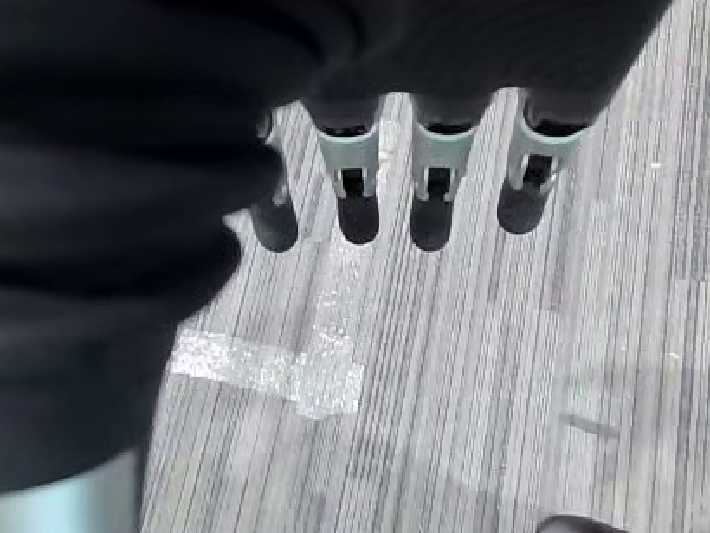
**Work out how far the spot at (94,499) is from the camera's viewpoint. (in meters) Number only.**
0.095

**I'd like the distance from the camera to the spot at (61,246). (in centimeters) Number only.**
6.2

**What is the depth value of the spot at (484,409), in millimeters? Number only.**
560

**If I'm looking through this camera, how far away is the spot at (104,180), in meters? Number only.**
0.059

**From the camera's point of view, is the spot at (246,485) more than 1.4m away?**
no

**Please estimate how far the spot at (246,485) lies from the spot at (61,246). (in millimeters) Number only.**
593

